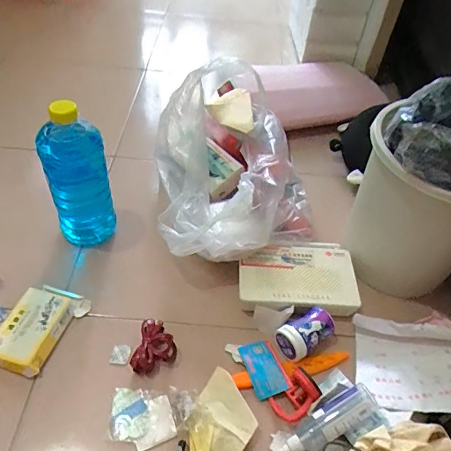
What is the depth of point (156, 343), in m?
0.611
